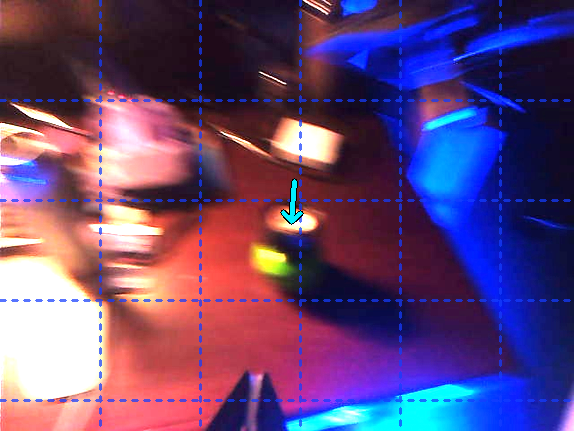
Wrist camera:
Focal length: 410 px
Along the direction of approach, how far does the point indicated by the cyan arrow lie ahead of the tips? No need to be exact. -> 34 cm.
